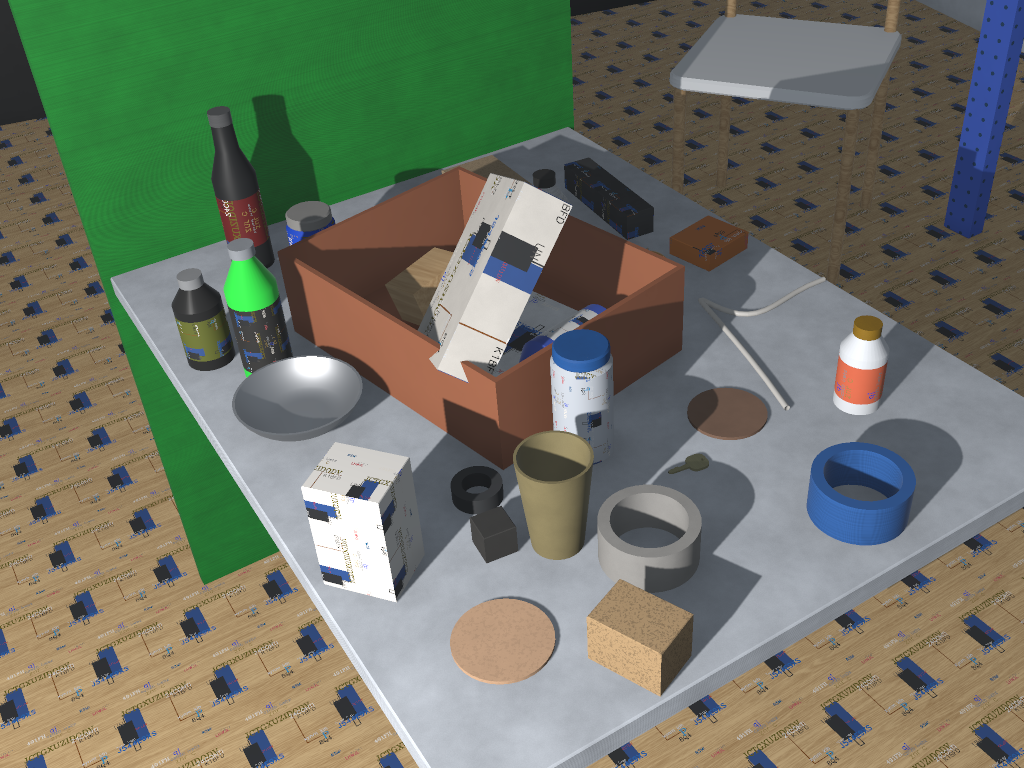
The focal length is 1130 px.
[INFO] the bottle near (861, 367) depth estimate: 1.23 metres
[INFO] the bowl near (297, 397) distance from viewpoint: 1.35 metres
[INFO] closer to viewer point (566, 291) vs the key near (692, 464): the key near (692, 464)
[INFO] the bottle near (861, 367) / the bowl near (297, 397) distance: 0.65 metres
